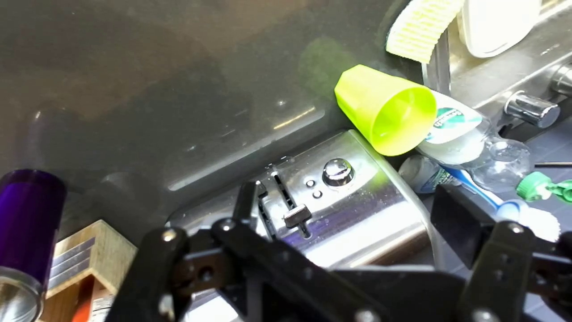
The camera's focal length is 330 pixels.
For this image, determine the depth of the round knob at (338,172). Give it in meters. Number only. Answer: 0.380
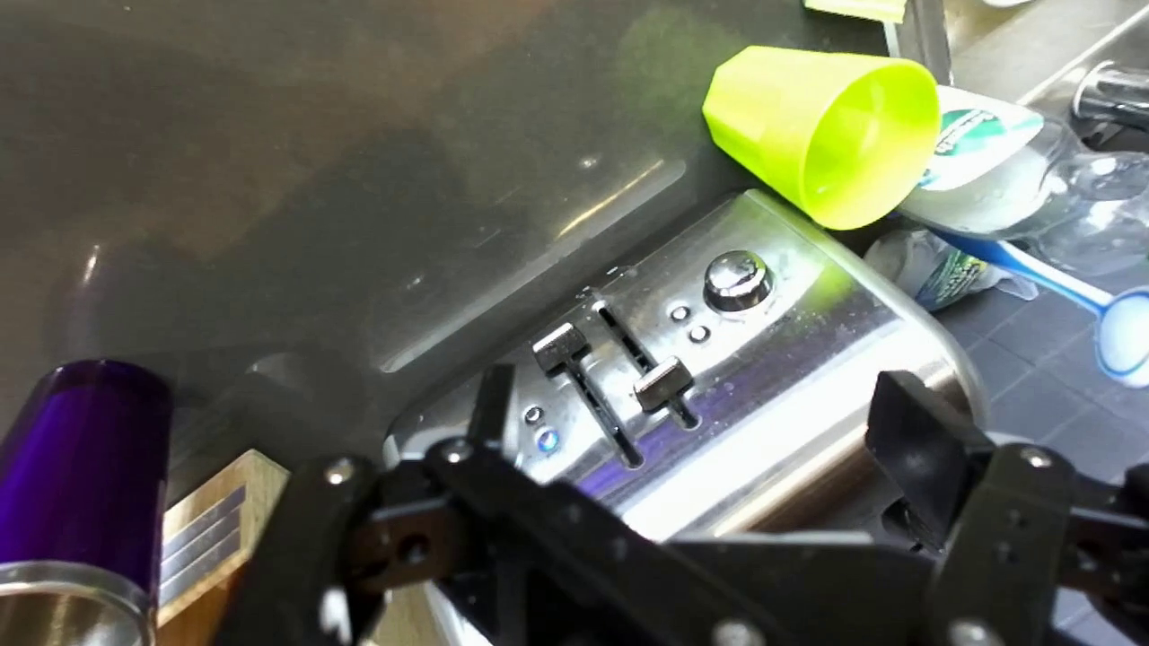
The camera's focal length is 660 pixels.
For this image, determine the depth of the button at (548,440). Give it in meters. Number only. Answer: 0.351
